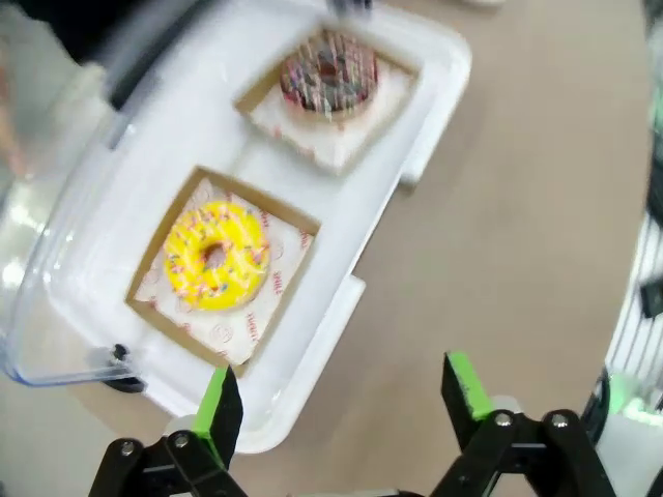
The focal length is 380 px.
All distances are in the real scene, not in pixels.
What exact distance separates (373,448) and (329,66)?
0.348m

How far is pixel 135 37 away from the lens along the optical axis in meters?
0.164

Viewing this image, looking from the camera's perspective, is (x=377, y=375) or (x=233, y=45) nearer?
(x=377, y=375)

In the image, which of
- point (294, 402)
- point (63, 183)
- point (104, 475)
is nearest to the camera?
point (104, 475)

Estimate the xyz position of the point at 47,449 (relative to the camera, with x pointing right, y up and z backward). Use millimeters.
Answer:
(-1110, -768, -1015)

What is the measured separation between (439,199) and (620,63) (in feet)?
1.187

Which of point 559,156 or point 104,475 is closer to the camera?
point 104,475

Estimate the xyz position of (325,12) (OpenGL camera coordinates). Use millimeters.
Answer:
(-5, 273, -365)

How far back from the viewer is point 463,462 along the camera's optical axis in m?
0.078

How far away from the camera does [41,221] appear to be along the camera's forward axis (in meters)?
0.153

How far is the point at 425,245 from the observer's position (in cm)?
32.3

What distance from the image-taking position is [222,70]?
372mm

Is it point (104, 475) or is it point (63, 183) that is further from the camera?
point (63, 183)

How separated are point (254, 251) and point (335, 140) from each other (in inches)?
4.99

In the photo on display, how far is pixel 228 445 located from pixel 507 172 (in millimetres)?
334

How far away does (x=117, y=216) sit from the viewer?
34.9 cm

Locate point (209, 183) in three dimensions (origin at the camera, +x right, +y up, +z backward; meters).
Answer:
(-0.109, 0.063, -0.323)

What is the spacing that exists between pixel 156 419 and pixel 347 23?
0.461m

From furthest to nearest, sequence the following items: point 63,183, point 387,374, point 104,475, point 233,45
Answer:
point 233,45
point 387,374
point 63,183
point 104,475

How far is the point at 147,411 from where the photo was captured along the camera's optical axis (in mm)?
318

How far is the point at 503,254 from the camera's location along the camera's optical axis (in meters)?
0.316

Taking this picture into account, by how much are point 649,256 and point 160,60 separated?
65.8 cm

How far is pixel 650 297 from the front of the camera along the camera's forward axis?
412 millimetres
